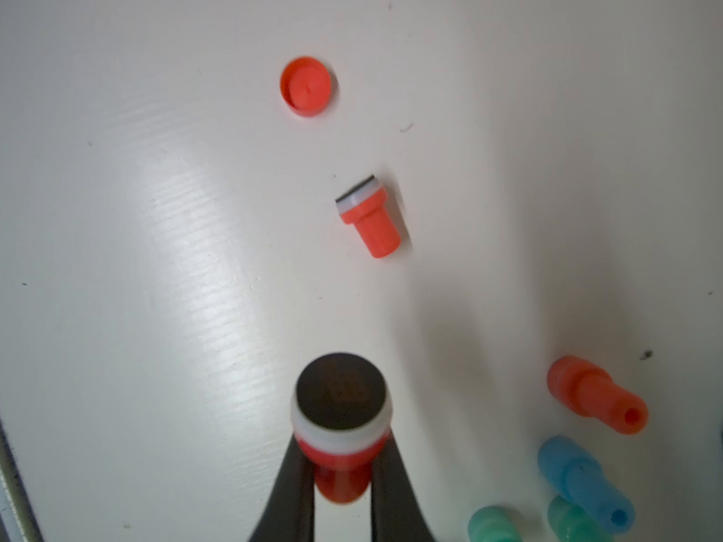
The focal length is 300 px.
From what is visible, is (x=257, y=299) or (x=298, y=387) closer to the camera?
(x=298, y=387)

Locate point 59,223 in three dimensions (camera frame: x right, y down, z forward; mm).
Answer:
(-162, -24, 152)

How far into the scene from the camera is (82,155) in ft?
0.491

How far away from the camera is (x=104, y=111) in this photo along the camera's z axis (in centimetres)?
14.9

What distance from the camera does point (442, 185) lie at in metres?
0.164

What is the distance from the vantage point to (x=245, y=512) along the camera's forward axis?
0.173m

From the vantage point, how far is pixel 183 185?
0.507 feet

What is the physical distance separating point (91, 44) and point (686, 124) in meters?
0.313

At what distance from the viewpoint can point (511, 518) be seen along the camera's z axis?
0.183 meters

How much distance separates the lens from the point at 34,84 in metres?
0.145

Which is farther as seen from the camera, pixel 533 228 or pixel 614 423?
pixel 533 228

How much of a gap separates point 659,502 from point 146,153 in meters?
0.339

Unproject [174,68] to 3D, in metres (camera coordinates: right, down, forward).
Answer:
(-0.097, -0.098, 0.149)

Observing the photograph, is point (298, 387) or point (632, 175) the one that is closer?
point (298, 387)

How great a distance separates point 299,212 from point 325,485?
11.6 cm

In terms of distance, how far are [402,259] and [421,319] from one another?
1.29 inches

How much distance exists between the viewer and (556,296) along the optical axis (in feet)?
0.568

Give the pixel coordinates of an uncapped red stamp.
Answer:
(339, 422)
